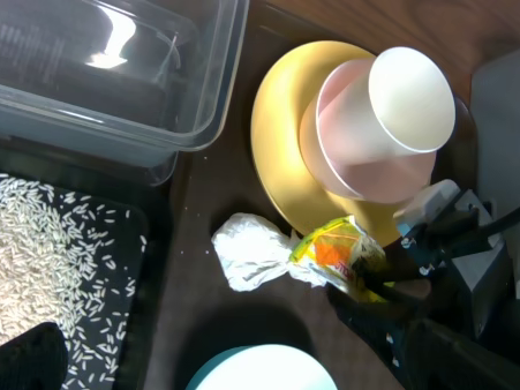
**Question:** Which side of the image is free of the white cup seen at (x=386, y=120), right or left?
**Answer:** left

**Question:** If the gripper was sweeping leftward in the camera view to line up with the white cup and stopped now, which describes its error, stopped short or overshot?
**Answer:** overshot

